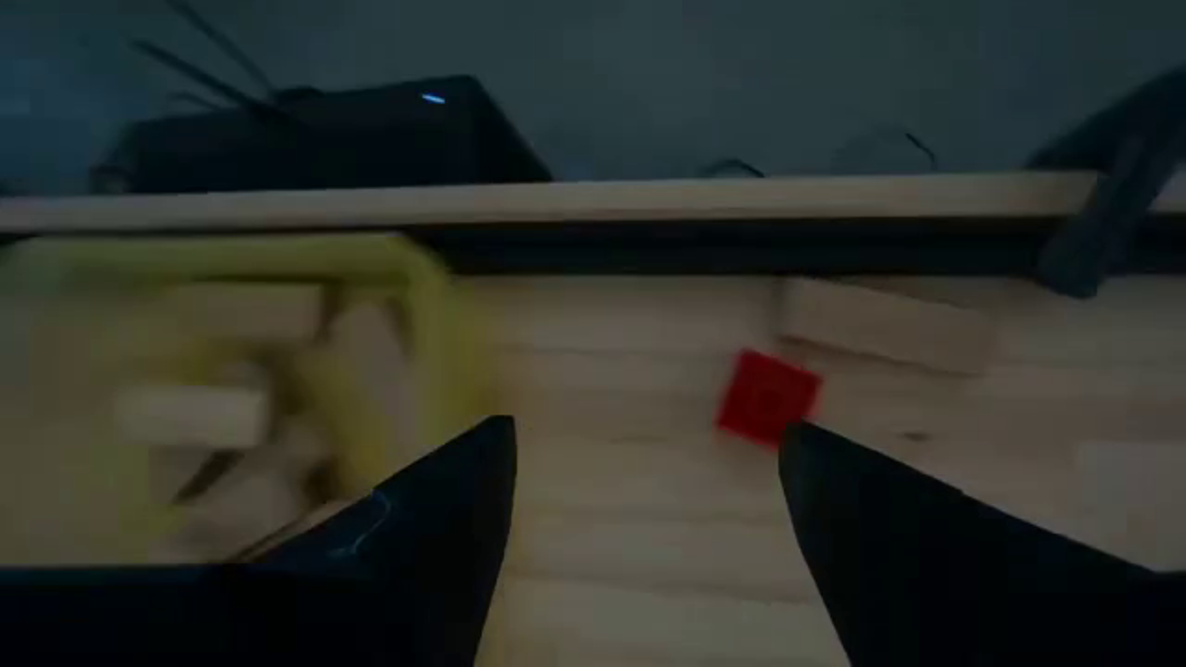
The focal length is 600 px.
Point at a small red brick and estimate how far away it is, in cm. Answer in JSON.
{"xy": [768, 393], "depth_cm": 23.1}
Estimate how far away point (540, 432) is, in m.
0.266
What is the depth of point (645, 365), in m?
0.260
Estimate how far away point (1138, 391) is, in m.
0.224
